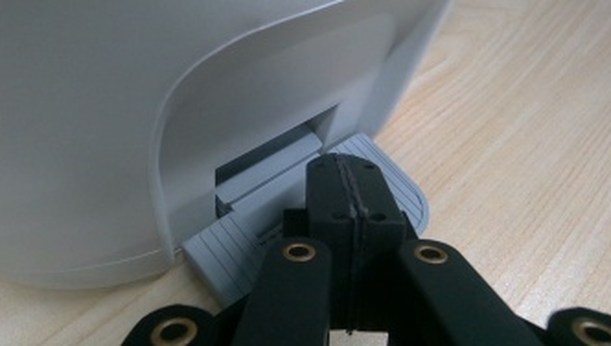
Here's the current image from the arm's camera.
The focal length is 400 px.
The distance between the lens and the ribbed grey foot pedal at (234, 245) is 9.3 centimeters.
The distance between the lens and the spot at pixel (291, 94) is 8.5 centimeters.
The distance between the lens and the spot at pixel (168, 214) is 8.4 centimeters.
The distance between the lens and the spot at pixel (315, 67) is 8.2 centimeters.
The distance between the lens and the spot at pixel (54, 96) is 4.6 centimeters.
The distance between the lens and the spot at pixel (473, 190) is 14.3 centimeters.
